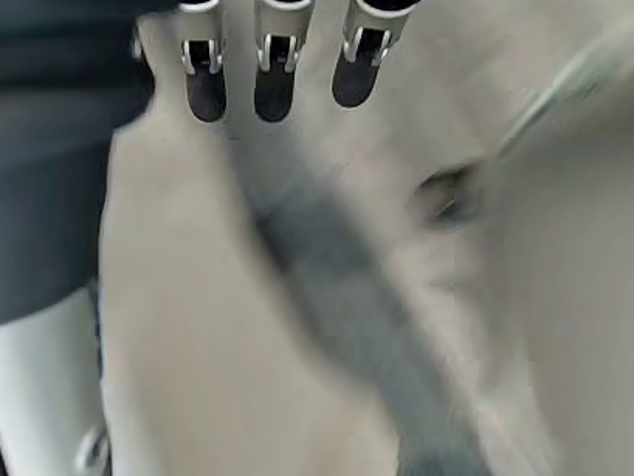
farther target (pixel (414,55), pixel (56,166)):
pixel (414,55)
farther target (pixel (377,185), pixel (68,264)):
pixel (377,185)
farther target (pixel (0,420), pixel (369,267)):
pixel (369,267)
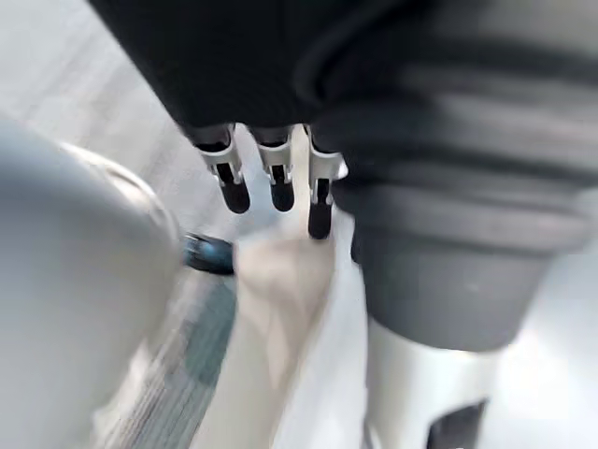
farther target (pixel (331,91), pixel (310,296)):
pixel (310,296)
farther target (pixel (521,262), pixel (53,253)):
pixel (53,253)
farther target (pixel (277,177), pixel (187,78)):
pixel (277,177)
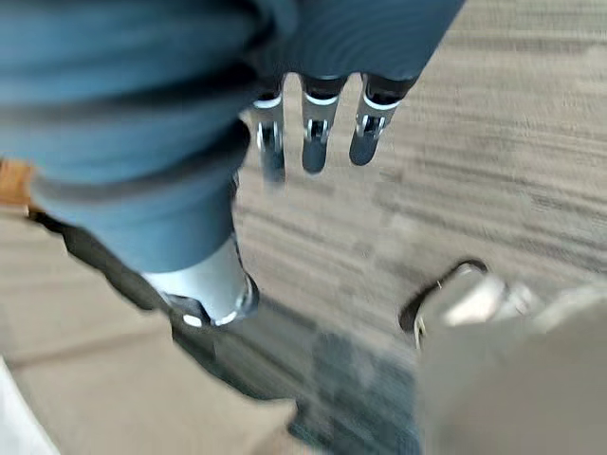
farther target (pixel (569,160), pixel (524,440)):
pixel (569,160)
farther target (pixel (501,356), pixel (563,151)):
pixel (563,151)
